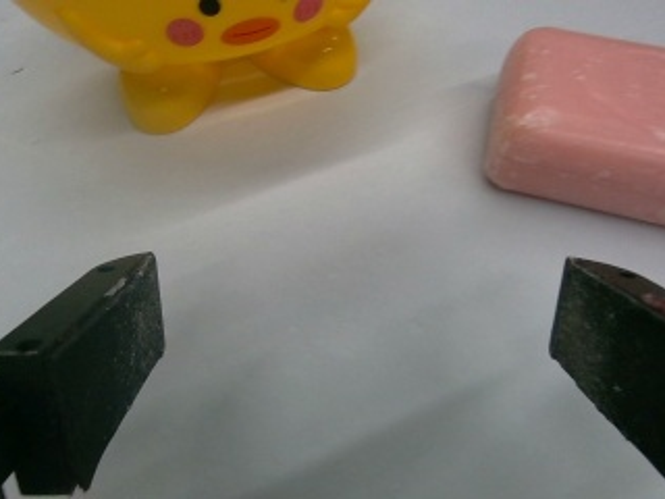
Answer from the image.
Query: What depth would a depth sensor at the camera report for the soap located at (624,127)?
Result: Roughly 4.9 in.
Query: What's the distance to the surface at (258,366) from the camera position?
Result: Looks like 4.6 in.
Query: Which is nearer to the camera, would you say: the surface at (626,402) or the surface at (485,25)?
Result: The surface at (626,402) is in front.
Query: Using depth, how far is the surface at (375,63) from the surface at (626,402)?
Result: Just about 5.7 in.
